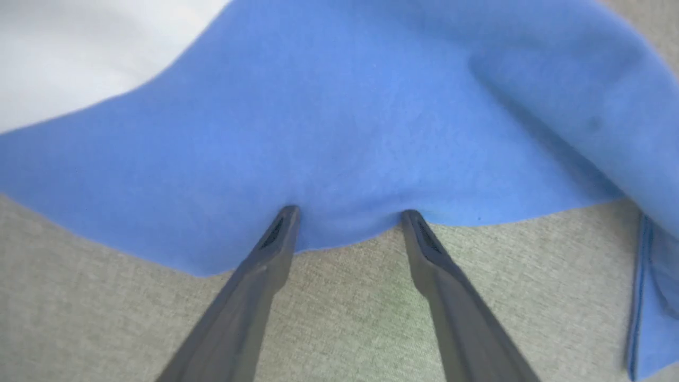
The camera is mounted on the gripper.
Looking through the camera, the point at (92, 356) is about 3.7 inches away.
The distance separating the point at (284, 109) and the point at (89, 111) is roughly 2.5 inches.
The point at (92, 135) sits 3.3 inches from the camera.
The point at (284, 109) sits 3.7 inches from the camera.
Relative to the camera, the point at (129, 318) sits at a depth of 3.6 inches.
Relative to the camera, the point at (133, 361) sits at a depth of 3.7 inches.
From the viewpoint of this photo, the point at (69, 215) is 3.3 inches away.
